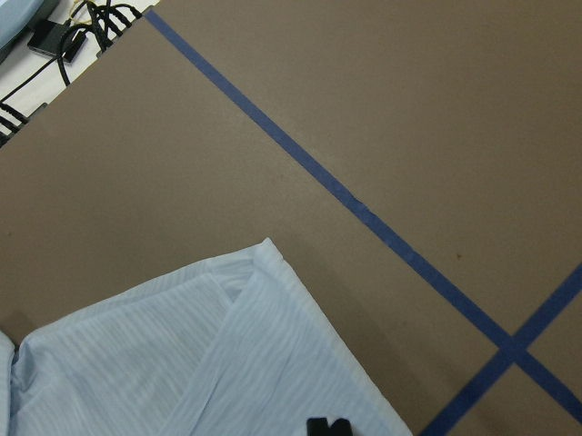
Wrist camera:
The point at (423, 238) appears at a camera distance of 0.277 m.
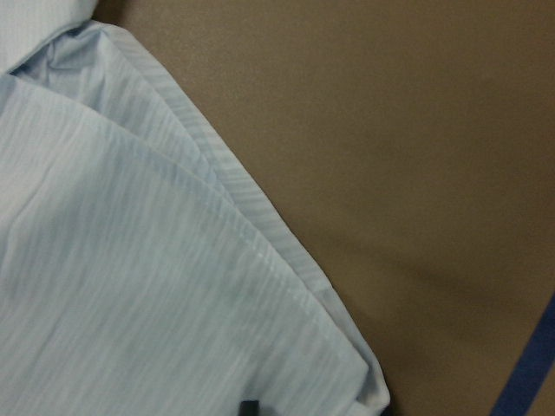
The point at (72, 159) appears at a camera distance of 0.168 m.
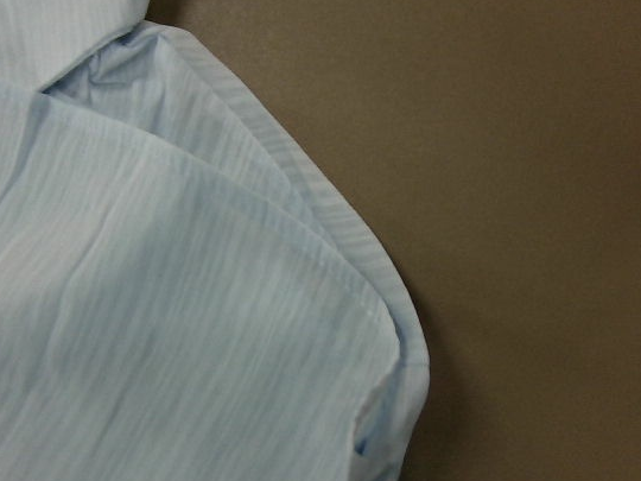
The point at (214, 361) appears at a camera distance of 0.188 m.
